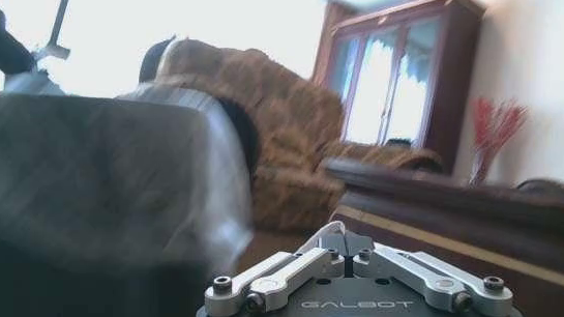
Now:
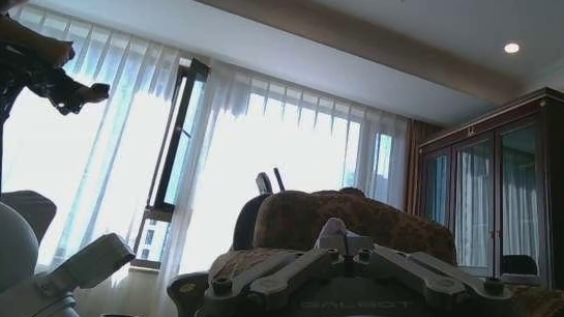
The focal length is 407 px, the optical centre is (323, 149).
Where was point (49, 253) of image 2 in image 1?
out of view
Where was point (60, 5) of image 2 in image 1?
out of view
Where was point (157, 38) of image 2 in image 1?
out of view
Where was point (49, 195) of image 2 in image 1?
out of view
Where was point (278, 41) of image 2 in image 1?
out of view
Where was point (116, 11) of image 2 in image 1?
out of view
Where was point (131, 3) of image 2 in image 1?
out of view
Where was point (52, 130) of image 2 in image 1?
out of view
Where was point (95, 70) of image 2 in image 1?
out of view
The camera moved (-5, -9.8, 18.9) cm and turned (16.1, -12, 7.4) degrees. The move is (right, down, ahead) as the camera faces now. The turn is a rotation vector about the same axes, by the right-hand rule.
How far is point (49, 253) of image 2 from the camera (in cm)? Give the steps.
Same point in image 1: out of view, so can't triangulate
Depth by eye ≈ 300.5 cm
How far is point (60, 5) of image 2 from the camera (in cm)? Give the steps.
Same point in image 1: out of view, so can't triangulate
Depth by eye ≈ 318.7 cm
